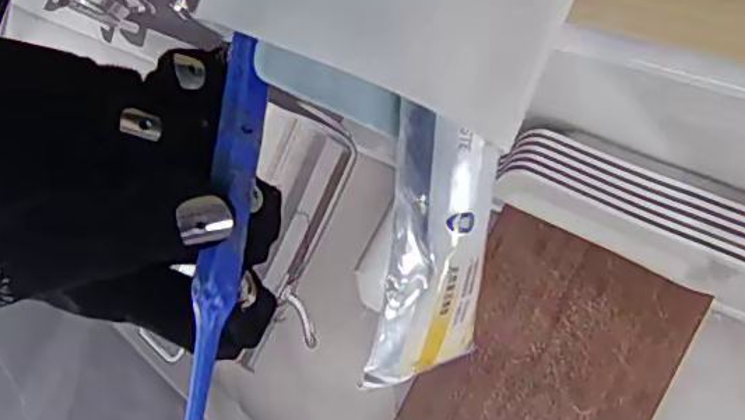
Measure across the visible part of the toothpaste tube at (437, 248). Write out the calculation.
True span ≈ 2.9 cm
Edges: (391, 243), (484, 254)
Span in the image = √((484 - 391)² + (254 - 243)²) = 94 px
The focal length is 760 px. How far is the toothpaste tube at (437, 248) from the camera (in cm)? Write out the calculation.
Depth = focal length · true span / span in the image = 760 · 2.9 / 94 = 23.4 cm
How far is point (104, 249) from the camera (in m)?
0.230
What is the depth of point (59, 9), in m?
1.034
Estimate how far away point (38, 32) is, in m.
1.061
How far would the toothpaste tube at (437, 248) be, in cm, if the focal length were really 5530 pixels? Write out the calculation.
Depth = focal length · true span / span in the image = 5530 · 2.9 / 94 = 170.6 cm
